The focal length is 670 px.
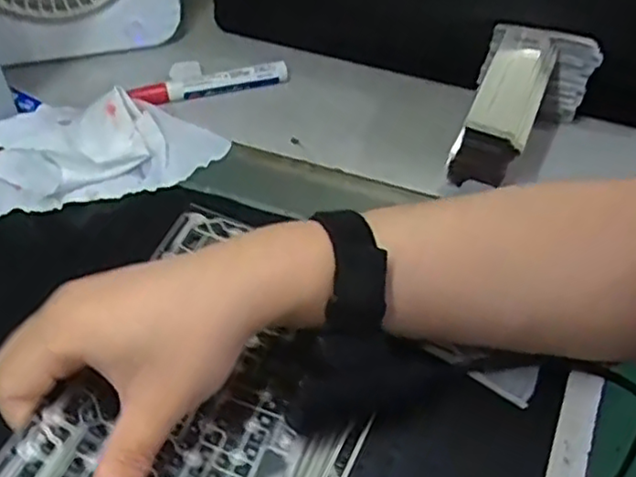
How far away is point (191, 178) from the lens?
48.3 cm

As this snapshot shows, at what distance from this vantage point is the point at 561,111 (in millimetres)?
538

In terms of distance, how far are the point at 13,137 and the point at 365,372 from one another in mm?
332

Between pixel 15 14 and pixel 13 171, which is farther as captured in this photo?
pixel 15 14

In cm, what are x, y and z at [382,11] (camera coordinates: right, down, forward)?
(4.9, -17.2, 53.1)

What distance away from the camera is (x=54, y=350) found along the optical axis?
0.28 m

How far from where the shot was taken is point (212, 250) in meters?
0.31

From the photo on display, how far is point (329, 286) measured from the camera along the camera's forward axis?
11.88 inches

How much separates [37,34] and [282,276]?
40.4 cm

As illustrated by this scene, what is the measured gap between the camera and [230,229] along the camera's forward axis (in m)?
0.42

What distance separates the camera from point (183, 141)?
1.661 feet

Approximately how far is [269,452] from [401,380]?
75 millimetres

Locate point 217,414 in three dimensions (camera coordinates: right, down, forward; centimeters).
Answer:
(-5.0, 8.8, 32.7)

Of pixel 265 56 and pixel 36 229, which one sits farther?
pixel 265 56

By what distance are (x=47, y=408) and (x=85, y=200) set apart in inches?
7.92

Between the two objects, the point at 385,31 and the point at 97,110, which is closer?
the point at 97,110

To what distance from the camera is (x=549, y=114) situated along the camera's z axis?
54.3cm

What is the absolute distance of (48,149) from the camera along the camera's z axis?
49.1cm

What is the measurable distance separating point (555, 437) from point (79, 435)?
0.23m

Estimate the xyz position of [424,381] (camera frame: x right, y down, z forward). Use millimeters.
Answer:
(54, 74, 341)

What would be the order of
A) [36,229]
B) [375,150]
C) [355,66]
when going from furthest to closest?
[355,66] → [375,150] → [36,229]

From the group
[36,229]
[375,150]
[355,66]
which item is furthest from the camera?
[355,66]

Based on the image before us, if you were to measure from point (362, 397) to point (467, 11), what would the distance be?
32.0 cm
